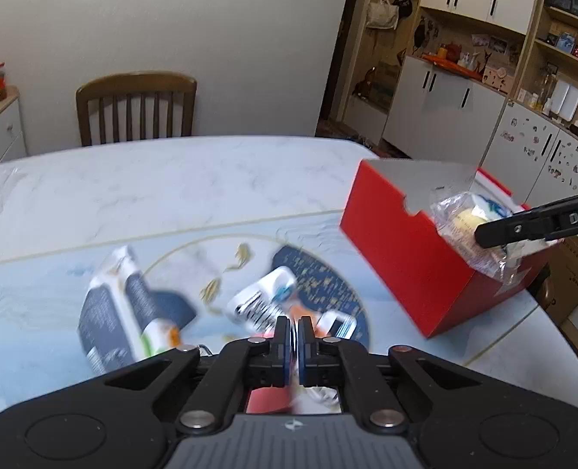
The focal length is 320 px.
(1) Which one is closer up, the spot at pixel (394,39) or the spot at pixel (531,61)?
Solution: The spot at pixel (531,61) is closer.
(2) Please tell me whether the spot at pixel (434,185) or the spot at pixel (444,52) is farther from the camera.
Solution: That would be the spot at pixel (444,52).
(3) Pick the farther one: the spot at pixel (193,306) or the spot at pixel (509,309).
Solution: It's the spot at pixel (509,309).
